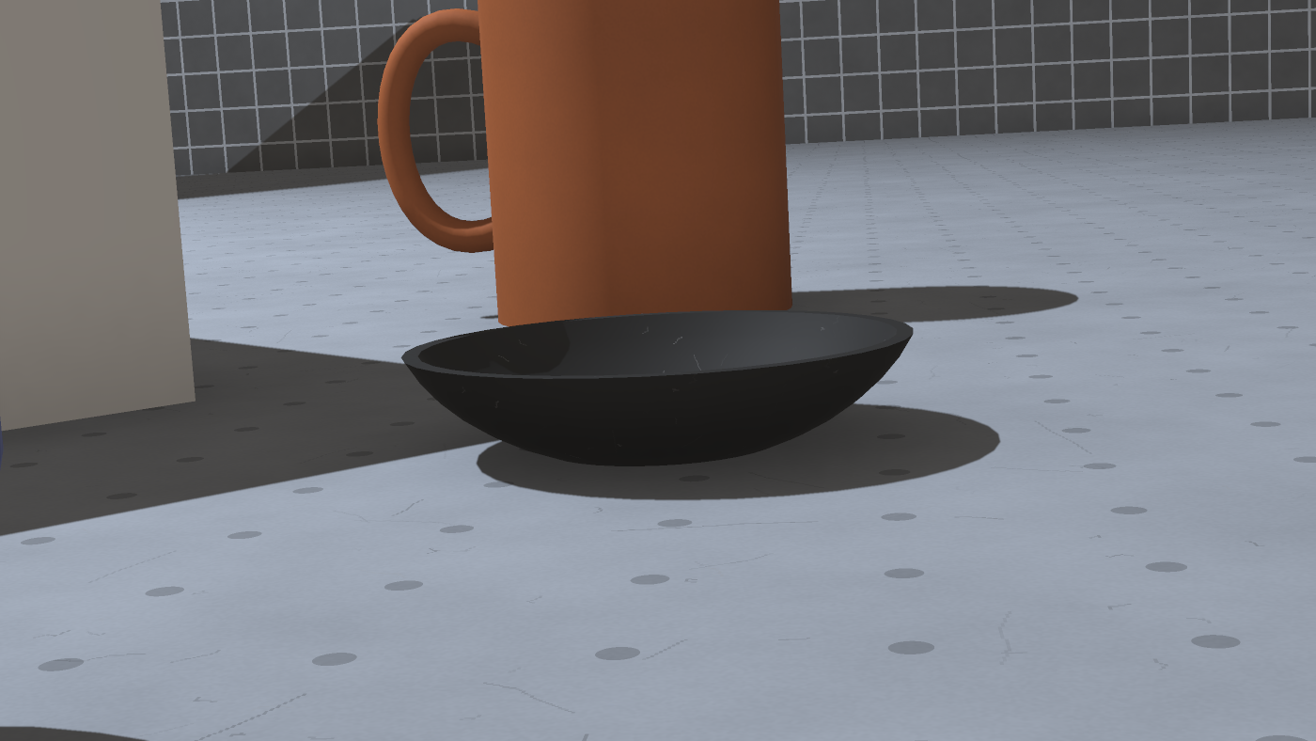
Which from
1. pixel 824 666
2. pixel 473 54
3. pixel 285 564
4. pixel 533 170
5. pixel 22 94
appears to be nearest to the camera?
pixel 824 666

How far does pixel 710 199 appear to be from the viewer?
1.717 ft

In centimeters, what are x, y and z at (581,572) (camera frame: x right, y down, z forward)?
(-1.0, 2.7, 24.9)

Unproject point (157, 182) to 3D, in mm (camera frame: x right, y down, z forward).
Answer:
(-113, -42, 419)

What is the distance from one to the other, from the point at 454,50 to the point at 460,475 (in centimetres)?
270.6

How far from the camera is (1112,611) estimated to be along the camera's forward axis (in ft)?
0.710

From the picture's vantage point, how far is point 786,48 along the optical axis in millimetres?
2903

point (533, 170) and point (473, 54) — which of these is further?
point (473, 54)

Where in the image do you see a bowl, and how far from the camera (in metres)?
(659, 402), 0.297 metres

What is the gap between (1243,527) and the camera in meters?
0.254

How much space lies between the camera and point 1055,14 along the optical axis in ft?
9.356

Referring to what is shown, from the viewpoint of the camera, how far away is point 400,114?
1.873 feet

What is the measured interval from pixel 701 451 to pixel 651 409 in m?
0.019

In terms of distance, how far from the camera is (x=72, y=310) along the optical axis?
0.408 metres

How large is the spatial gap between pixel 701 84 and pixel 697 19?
0.018 m

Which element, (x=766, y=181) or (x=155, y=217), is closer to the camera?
(x=155, y=217)

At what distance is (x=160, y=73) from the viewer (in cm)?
41.8

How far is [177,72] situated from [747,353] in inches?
110.25
